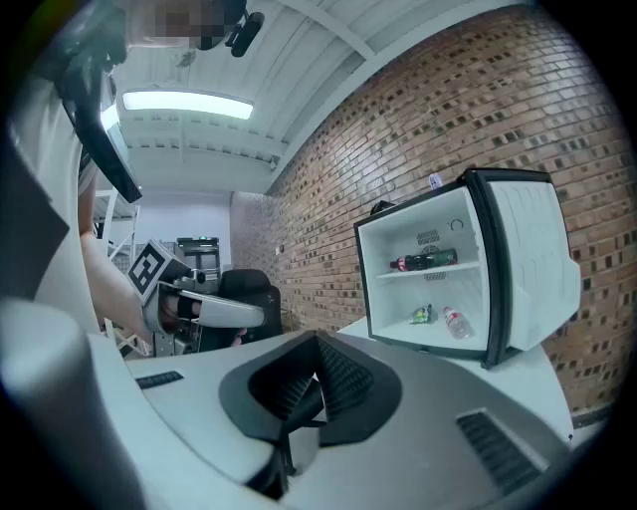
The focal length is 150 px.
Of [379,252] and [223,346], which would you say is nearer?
[223,346]

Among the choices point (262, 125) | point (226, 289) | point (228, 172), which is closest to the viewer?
point (226, 289)

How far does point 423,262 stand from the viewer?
45.2 centimetres

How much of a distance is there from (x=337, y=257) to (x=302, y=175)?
3.237 feet

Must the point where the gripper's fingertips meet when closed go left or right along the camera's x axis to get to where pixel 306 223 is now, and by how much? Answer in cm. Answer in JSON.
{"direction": "left", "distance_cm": 9.8}

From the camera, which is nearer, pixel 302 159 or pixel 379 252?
pixel 379 252

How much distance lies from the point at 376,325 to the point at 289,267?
1.374 metres

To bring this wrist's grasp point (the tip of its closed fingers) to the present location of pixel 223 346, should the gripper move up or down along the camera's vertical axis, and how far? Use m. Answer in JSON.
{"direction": "down", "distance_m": 0.066}

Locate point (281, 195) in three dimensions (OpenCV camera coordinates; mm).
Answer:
(-473, -761, 1902)

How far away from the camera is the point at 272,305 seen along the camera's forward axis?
1002mm

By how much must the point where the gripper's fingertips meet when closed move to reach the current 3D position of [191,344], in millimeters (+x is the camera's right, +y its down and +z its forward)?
(-148, 60, 29)

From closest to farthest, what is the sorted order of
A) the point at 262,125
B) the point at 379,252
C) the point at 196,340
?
the point at 196,340 → the point at 379,252 → the point at 262,125

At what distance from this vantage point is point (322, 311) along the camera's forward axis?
1297 mm

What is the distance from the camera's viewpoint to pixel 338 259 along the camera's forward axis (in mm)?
1130

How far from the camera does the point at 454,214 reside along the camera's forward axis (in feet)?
1.375

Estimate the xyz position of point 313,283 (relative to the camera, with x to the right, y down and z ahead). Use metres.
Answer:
(-0.034, 0.291, 1.402)

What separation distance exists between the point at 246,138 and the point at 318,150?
40.62 inches

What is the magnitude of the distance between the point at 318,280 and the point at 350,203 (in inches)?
28.23

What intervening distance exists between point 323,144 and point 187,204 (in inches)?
187.33

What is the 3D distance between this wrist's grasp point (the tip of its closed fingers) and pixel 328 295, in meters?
1.173

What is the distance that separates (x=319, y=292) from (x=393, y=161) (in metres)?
1.143

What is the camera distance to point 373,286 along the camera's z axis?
0.551 m

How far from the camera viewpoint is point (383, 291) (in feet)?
1.897

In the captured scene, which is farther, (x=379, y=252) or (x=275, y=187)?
(x=275, y=187)

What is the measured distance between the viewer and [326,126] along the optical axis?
1.158 metres

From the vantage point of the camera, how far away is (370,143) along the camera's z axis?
842 mm

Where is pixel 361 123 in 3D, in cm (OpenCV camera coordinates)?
(33.1, -95.0, 87.1)
